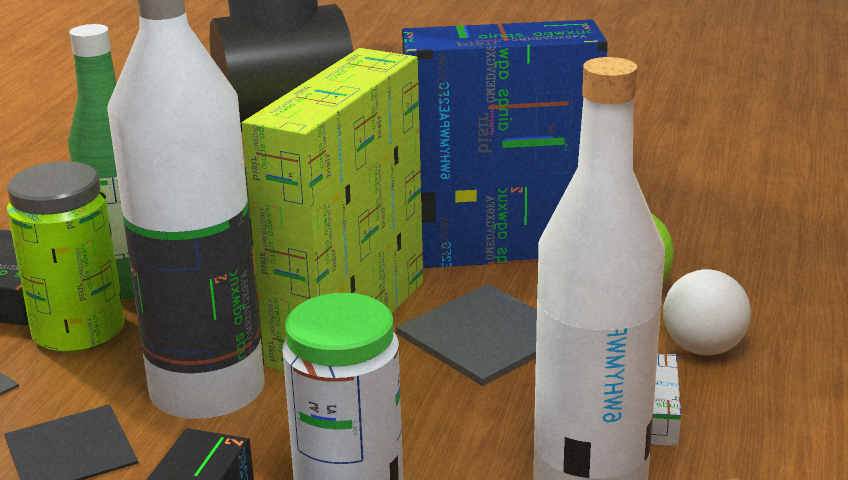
Query: Say which is nearer to the lens: the tile near <477, 334> or the bottle near <186, 219>. Tell me briefly.
Result: The bottle is the nearer one.
Query: Estimate how far the bottle near <186, 219> lies from the tile near <477, 334> in the physical scene. A rough figure will do. Tell me briefly.
Result: About 273 mm.
Query: Which is nearer in depth, the jar near <65, 256> or the spot at pixel <627, 294>? Tell me briefly.
Result: The spot at pixel <627, 294> is closer to the camera.
